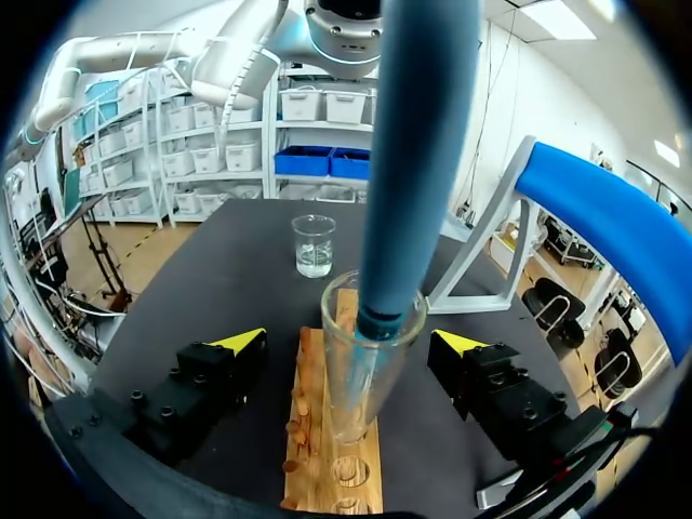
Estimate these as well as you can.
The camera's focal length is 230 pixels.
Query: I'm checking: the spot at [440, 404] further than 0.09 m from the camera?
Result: Yes
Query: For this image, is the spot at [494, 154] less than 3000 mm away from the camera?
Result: Yes
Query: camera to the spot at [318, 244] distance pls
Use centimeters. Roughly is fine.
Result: About 33 cm
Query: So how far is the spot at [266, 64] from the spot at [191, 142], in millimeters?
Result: About 2433 mm
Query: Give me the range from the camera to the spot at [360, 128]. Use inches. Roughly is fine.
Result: About 57 in
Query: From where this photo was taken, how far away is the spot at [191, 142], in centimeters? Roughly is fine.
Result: About 177 cm
